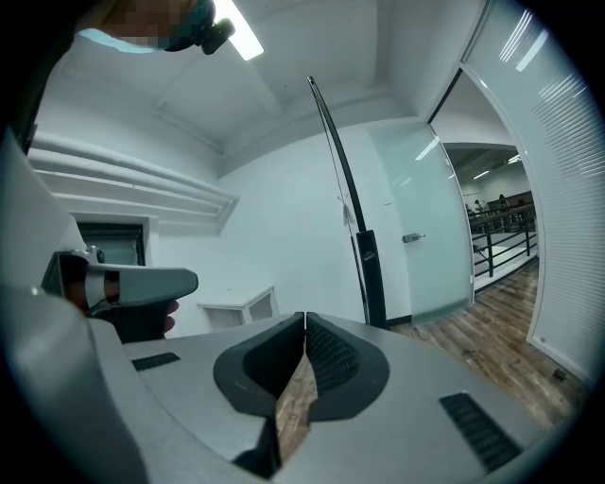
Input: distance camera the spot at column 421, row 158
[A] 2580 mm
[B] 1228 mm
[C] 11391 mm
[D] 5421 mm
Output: B
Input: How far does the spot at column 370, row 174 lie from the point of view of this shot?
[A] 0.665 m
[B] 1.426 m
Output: B
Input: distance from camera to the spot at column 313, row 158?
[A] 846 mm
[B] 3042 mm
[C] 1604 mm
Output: C
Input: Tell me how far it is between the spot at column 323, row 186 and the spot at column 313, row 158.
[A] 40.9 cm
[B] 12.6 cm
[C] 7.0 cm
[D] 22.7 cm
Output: A
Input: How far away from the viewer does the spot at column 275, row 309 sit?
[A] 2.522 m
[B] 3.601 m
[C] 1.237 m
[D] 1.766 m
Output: D
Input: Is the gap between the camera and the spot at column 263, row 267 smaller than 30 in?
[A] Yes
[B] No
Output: B
